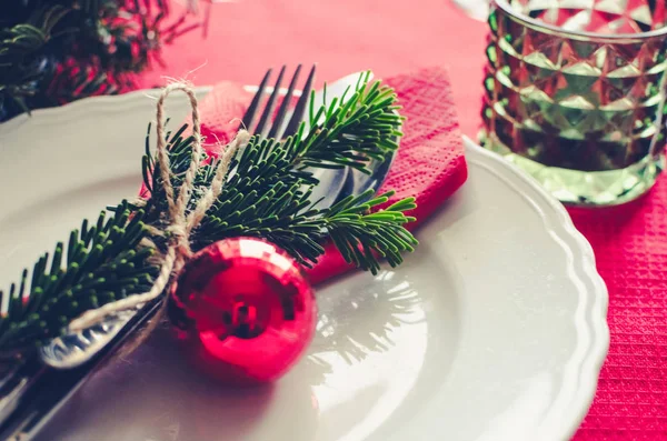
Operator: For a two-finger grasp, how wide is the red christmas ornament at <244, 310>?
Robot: ~2.1 in.
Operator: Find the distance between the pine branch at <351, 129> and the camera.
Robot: ~15.2 in.
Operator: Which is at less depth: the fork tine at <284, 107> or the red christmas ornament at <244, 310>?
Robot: The red christmas ornament.
